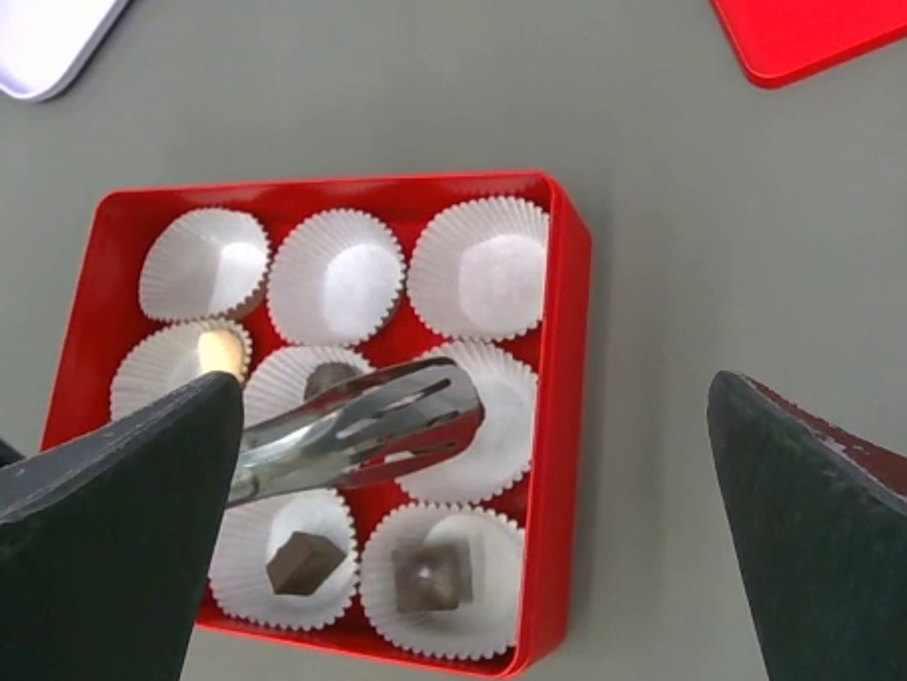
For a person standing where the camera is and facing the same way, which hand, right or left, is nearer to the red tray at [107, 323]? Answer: Left.
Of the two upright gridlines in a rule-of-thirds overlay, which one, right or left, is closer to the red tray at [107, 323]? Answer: Left.
